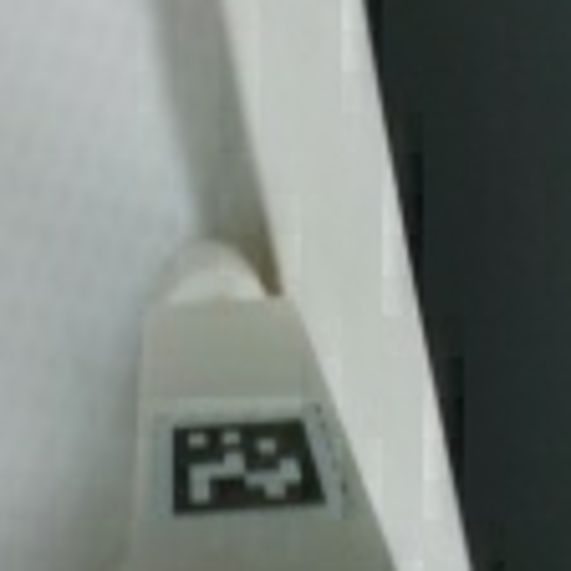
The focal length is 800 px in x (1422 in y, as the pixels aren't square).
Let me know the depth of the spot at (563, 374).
22.1 cm.
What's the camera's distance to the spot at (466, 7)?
I'd say 20.8 cm.
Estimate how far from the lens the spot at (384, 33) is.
Approximately 20.5 cm.
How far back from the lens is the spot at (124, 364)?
Depth: 20.0 cm.
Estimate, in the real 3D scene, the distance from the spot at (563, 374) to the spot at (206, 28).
Approximately 10.8 cm.
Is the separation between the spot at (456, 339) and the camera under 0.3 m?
yes
